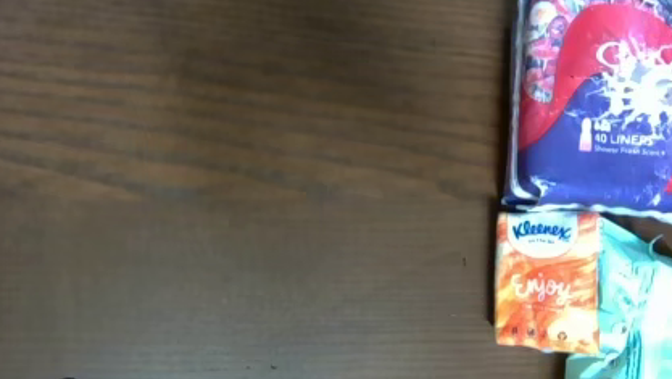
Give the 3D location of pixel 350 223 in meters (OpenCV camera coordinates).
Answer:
(0.008, 0.020, 0.298)

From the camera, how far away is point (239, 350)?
0.914 ft

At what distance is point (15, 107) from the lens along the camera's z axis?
0.916 feet

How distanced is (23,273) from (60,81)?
10.4 cm

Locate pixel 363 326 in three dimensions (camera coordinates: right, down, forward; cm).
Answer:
(1.5, 7.7, 29.0)

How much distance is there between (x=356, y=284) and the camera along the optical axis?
11.55 inches

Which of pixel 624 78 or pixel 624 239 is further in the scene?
pixel 624 239

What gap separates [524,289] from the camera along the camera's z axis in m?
0.279

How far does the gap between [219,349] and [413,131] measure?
0.542 ft

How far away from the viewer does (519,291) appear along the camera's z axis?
280mm

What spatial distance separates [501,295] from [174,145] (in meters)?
0.197

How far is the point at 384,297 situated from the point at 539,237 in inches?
3.56

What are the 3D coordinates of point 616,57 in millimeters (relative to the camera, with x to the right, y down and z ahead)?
(143, -67, 271)

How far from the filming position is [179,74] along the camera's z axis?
0.295m

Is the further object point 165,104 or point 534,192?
point 165,104

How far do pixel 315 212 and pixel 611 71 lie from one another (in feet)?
0.558

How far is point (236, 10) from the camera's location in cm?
30.6

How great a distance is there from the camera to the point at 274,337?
282 mm

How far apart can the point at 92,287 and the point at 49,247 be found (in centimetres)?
3.1

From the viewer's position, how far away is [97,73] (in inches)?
11.36
